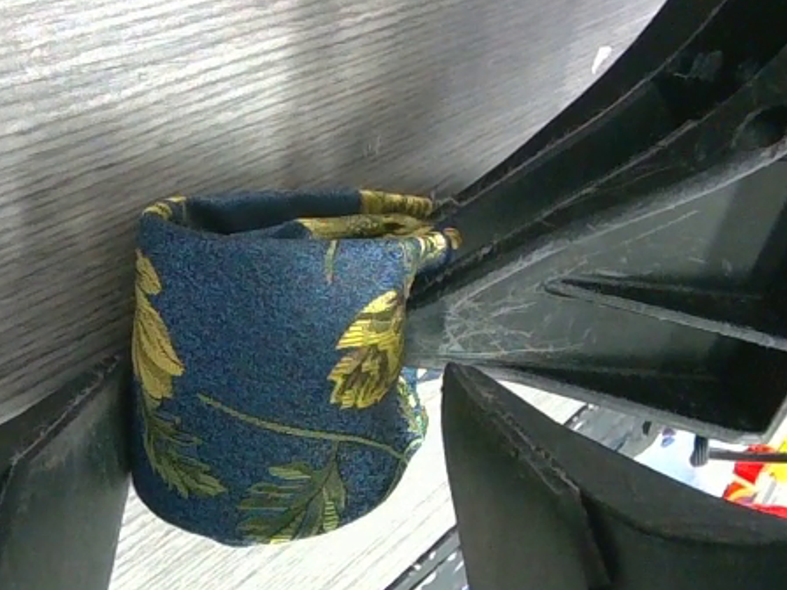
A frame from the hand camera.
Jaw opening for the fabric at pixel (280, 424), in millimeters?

Looks like 47 millimeters.

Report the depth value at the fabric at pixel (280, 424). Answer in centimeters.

It's about 12.4 centimeters away.

